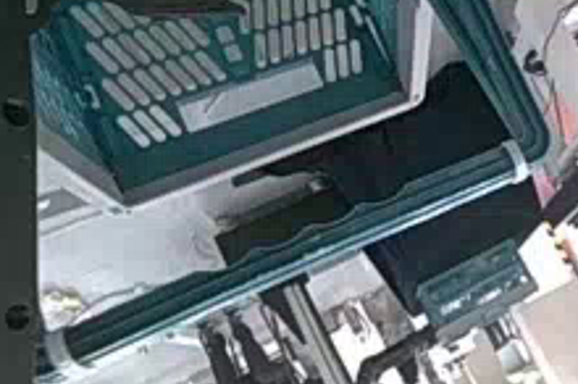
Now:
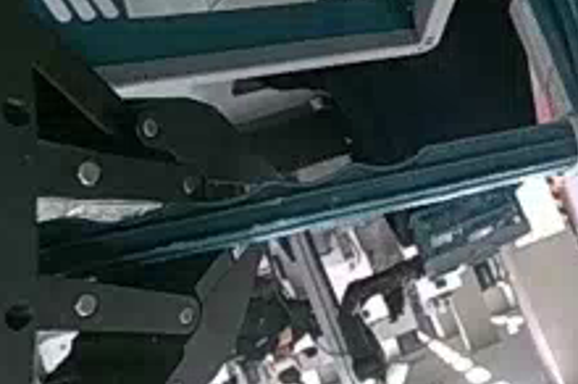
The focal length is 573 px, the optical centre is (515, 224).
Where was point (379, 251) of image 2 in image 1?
[388, 322]
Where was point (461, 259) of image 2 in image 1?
[471, 323]
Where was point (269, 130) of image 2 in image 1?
[270, 216]
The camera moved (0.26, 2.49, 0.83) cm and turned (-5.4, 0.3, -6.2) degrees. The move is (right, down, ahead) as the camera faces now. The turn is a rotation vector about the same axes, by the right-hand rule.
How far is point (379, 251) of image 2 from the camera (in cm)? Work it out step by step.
Same point in image 1: (388, 322)
Lens distortion: small
Corrected for the turn = (388, 322) rotated by (5.4, -0.3, 6.2) degrees = (379, 253)
Disparity in y = 253 - 251 = 2 px, too small to triangulate
Depth ≈ 655.0 cm
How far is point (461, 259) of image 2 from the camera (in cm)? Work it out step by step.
Same point in image 1: (471, 323)
Lens distortion: small
Corrected for the turn = (471, 323) rotated by (5.4, -0.3, 6.2) degrees = (461, 263)
Disparity in y = 263 - 259 = 4 px, too small to triangulate
Depth ≈ 243.3 cm
